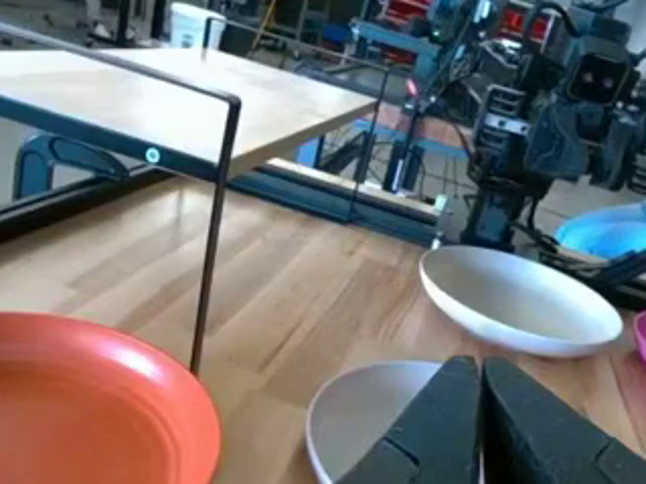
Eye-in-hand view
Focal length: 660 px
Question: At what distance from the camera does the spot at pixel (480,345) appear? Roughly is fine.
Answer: 55 centimetres

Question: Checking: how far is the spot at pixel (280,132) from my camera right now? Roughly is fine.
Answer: 45 centimetres

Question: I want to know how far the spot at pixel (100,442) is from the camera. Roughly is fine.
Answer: 35 centimetres

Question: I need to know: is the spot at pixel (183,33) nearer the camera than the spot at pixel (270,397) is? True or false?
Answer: False

